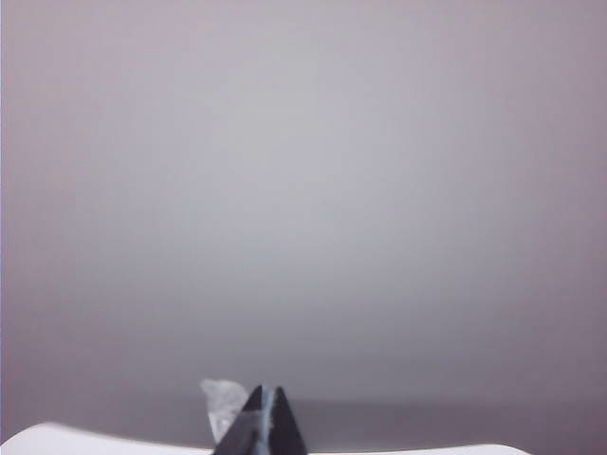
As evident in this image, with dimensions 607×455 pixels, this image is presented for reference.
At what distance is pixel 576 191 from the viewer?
0.664m

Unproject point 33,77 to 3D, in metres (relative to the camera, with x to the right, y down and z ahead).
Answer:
(-0.504, -0.273, 0.792)

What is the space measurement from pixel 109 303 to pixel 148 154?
0.385m

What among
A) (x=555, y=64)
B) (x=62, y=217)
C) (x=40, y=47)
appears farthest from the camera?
(x=62, y=217)

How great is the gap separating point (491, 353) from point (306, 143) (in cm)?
50.9

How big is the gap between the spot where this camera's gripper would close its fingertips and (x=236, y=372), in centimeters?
94.0

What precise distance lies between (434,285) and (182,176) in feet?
1.653

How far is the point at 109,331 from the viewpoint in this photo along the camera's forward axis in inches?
39.64

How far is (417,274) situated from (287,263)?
242 millimetres

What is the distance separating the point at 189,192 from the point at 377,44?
42.6 centimetres

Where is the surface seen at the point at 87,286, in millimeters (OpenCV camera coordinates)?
(-495, 136, 971)

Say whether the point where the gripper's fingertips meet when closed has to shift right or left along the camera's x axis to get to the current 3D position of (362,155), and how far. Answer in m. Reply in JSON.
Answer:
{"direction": "right", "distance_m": 0.099}

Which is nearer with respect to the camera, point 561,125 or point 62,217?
point 561,125

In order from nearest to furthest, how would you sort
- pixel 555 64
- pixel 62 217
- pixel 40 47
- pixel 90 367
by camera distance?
pixel 555 64 → pixel 40 47 → pixel 62 217 → pixel 90 367

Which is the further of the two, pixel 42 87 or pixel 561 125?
pixel 42 87

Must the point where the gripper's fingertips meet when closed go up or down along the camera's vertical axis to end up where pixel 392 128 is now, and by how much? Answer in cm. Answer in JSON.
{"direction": "up", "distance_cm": 19.4}

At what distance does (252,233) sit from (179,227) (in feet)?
0.502

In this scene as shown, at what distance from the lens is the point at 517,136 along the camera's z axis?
658mm

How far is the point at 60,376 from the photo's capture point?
1.095 metres

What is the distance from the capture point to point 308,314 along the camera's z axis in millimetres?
864

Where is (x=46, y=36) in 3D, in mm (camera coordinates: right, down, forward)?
(-459, -332, 756)

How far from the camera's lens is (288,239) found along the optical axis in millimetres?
808

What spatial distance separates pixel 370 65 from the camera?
0.668m

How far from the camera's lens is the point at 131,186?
84.1 centimetres

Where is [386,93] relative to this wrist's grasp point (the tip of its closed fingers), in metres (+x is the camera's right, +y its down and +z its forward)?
(0.130, -0.245, 0.581)

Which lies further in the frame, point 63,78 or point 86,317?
point 86,317

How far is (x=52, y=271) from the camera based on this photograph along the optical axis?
97.7 centimetres
